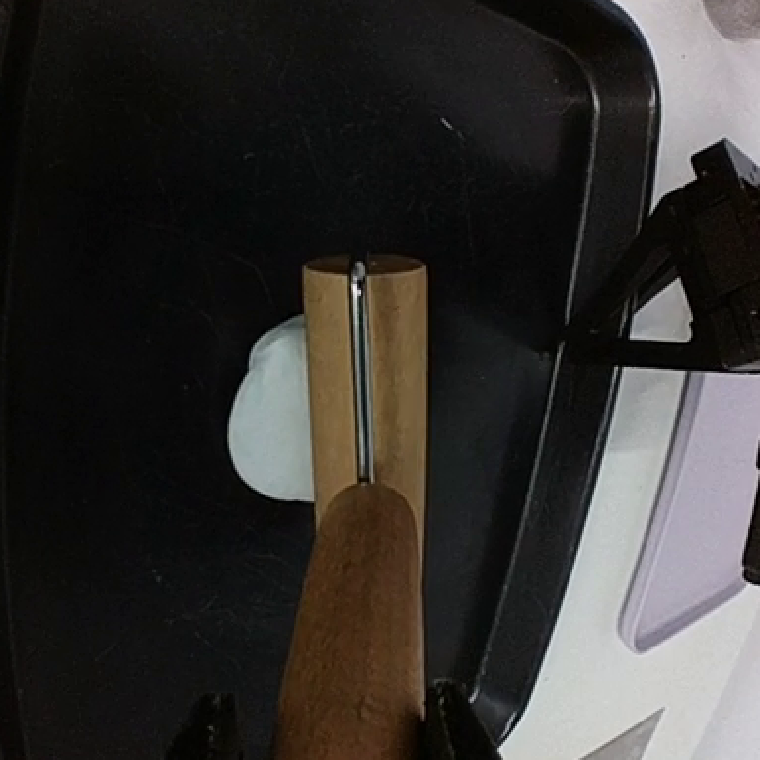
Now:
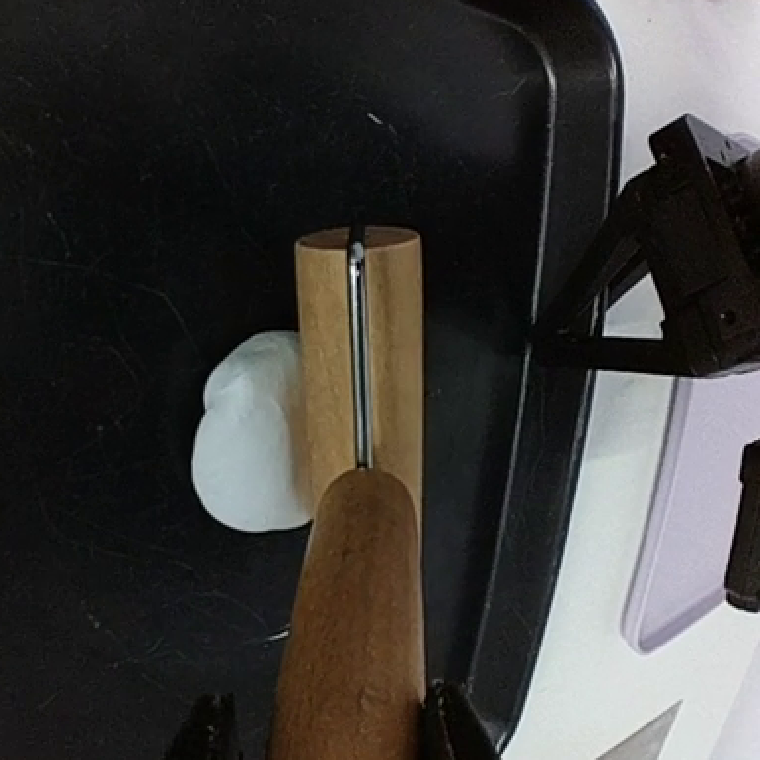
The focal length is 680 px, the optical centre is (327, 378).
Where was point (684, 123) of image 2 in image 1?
[722, 146]
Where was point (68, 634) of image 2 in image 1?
[130, 586]
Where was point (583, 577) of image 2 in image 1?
[590, 571]
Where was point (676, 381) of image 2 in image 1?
[685, 389]
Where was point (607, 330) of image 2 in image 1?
[633, 333]
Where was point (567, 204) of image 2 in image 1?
[603, 217]
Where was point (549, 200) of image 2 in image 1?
[587, 212]
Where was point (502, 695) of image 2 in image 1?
[515, 676]
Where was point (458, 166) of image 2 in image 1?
[513, 175]
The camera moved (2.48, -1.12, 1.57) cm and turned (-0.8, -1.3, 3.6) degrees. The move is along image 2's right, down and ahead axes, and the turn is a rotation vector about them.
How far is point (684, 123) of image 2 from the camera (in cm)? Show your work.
Same point in image 1: (722, 146)
Lens distortion: too large to triangulate
Depth by eye ≈ 15.8 cm
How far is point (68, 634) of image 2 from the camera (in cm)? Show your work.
Same point in image 1: (130, 586)
Lens distortion: too large to triangulate
Depth by eye ≈ 18.0 cm
